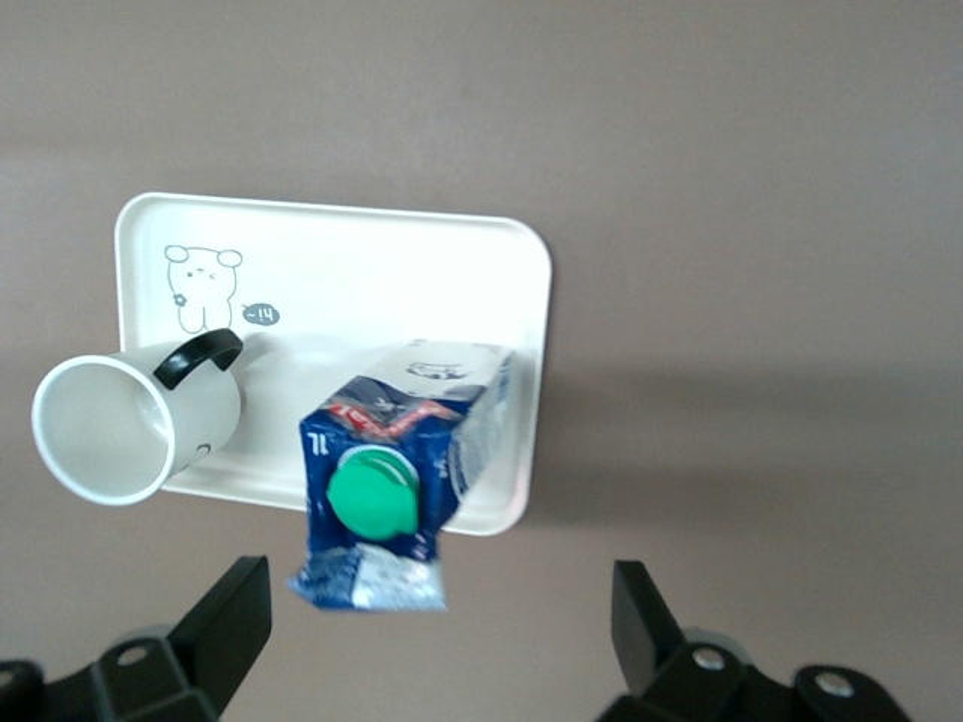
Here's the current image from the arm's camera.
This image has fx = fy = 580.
Prompt: Tell me: is the milk at 394,467 closer to or farther from the camera than the cup at 128,421?
Response: Closer.

Prompt: Keeping the cup at 128,421 fixed, does the gripper need to slide rightward to come in line with it? (yes/no)
Response: No.

Prompt: If the cup at 128,421 were picked up and set down at the milk at 394,467, which way would it have moved across the image: left or right?
Response: Right.

